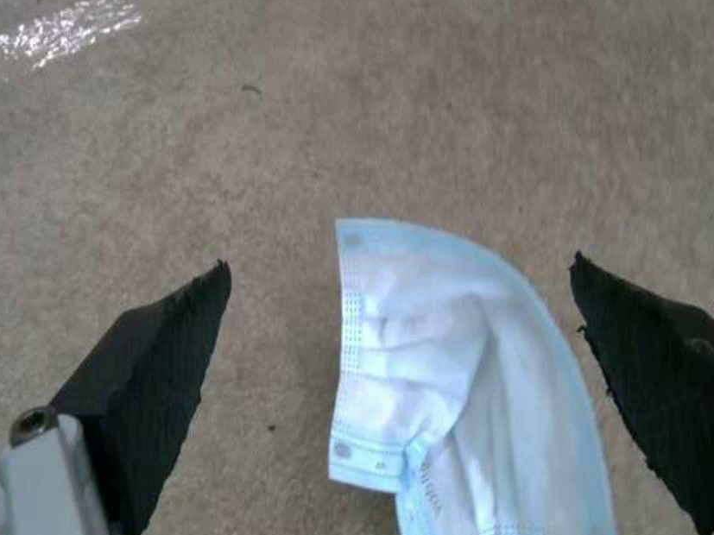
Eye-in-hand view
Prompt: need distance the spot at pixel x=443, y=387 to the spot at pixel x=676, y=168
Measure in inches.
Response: About 7.6in, straight-line.

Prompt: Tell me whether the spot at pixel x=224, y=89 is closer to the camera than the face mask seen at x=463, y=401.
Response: no

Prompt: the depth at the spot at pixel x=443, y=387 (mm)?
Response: About 198mm.

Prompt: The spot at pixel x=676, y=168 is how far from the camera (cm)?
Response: It's 25.9cm away.

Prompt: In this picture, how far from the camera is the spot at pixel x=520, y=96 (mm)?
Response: The camera is 285mm from the spot at pixel x=520, y=96.

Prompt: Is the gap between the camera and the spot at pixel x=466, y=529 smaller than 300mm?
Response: yes

